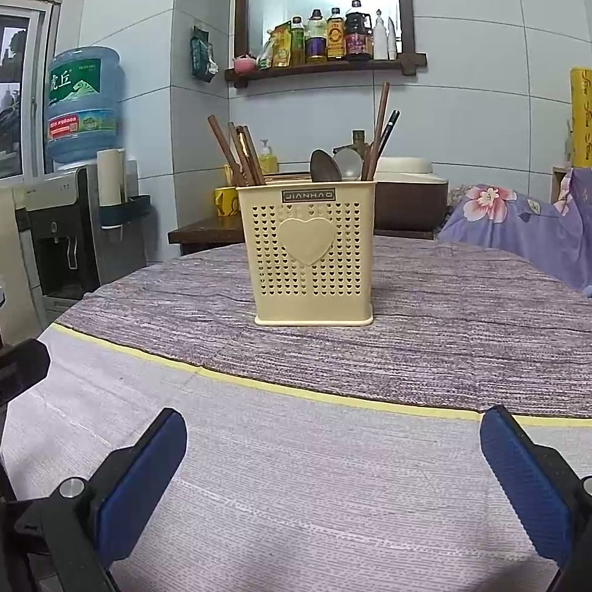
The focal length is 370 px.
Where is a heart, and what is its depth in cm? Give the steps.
Location: (312, 254)
Endpoints: (278, 241), (333, 241)
Span in pixels = 333 - 278 = 55 px
Real span ~ 5.6 cm
Depth = focal length * real span / span in pixels = 370 * 5.6 / 55 = 37.7 cm
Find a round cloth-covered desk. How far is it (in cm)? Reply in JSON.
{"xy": [333, 506], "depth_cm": 18.3}
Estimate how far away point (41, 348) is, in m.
0.125
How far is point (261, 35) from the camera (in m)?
1.169
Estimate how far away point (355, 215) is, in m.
0.353
